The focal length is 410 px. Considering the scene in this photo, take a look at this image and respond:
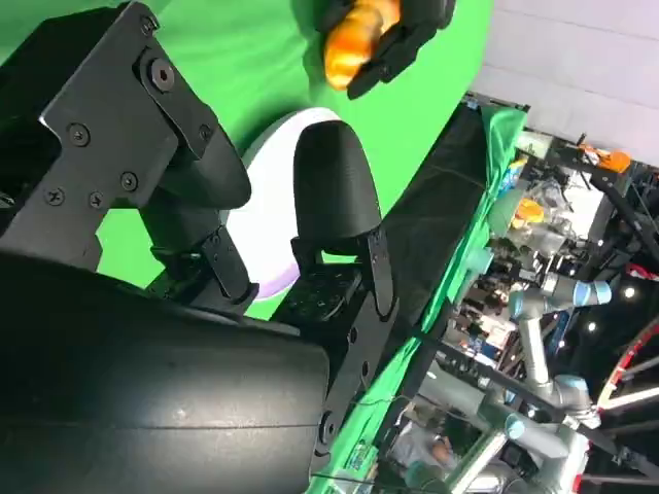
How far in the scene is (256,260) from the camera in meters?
0.404

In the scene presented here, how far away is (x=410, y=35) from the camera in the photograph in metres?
0.341

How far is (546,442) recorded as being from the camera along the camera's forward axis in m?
1.060

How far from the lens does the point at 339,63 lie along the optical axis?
357mm

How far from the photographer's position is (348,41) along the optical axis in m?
0.349

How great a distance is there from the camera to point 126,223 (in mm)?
270

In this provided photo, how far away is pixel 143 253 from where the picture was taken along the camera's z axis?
0.294 meters
